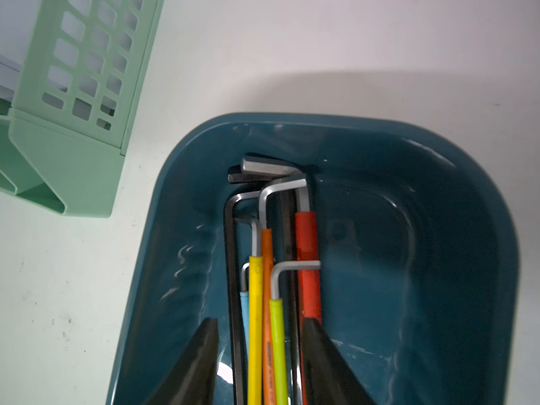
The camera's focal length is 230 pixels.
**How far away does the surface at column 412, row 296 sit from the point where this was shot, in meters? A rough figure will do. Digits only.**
0.14

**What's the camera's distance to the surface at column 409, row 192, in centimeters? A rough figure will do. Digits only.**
14

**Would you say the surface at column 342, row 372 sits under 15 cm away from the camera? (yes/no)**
Yes

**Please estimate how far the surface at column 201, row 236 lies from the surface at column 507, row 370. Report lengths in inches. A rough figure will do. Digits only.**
6

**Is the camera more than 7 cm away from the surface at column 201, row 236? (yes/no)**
Yes

